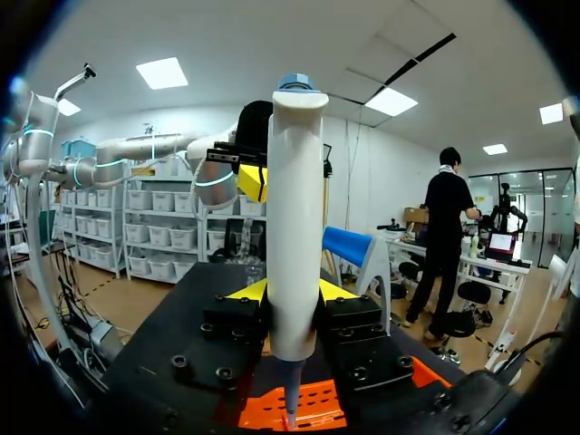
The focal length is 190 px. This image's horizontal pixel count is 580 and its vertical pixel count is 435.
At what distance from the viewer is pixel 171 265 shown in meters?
1.916

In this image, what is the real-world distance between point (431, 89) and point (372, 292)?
273.0cm

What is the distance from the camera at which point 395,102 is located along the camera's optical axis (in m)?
2.060

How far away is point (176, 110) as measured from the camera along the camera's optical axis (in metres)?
2.300

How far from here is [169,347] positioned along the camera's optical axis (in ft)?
0.899

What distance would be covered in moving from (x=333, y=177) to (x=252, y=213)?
141.3 cm

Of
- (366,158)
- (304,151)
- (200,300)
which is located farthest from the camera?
(366,158)

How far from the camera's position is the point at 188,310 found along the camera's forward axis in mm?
454

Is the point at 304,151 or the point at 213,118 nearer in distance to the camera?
the point at 304,151

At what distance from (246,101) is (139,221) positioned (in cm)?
242.3

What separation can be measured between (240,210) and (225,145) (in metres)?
1.927

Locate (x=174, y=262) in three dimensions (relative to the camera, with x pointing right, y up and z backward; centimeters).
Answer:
(-143.7, -60.9, -192.8)

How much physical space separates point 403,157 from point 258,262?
323.6 centimetres

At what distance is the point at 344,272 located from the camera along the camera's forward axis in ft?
9.539

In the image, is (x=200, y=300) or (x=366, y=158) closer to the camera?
(x=200, y=300)

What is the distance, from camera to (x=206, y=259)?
1992 mm

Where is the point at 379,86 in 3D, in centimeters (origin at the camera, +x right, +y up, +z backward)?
(105.4, 154.4, -181.5)

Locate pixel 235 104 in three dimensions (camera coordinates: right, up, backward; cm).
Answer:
(-89.7, 164.2, -250.8)

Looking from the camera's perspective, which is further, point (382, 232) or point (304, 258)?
point (382, 232)

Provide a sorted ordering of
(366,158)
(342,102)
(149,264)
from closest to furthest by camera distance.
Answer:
(149,264) → (342,102) → (366,158)

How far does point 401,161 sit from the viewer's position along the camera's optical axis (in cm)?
317.2

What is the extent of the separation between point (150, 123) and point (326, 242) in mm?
3284

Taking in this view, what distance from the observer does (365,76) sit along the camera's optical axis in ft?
5.497
